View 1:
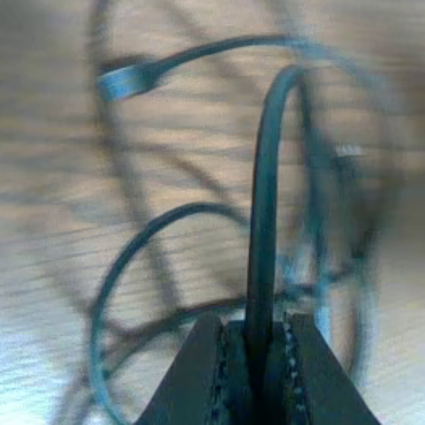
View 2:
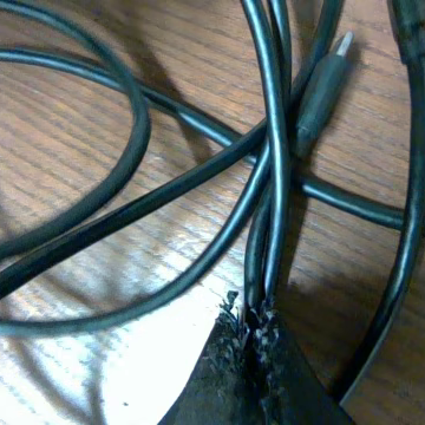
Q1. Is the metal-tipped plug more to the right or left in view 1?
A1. left

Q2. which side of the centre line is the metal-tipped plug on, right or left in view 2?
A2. right

